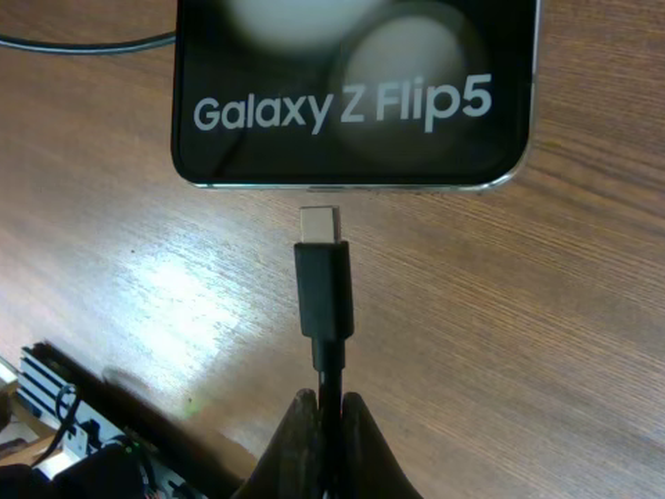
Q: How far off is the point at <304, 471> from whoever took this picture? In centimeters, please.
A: 6.1 cm
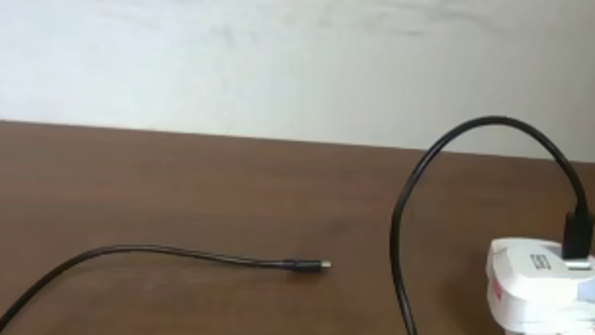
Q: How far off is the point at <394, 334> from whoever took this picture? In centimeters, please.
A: 37.7 cm
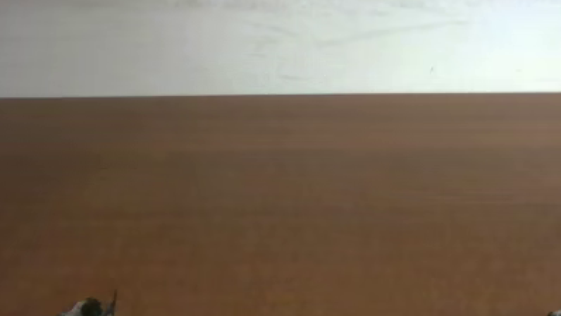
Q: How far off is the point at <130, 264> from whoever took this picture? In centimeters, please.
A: 36.3 cm
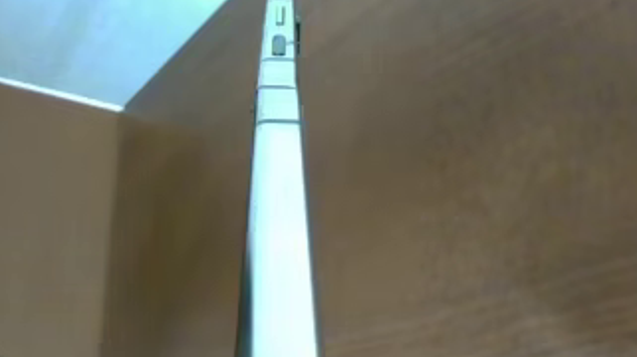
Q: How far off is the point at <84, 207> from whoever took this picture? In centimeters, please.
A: 88.6 cm
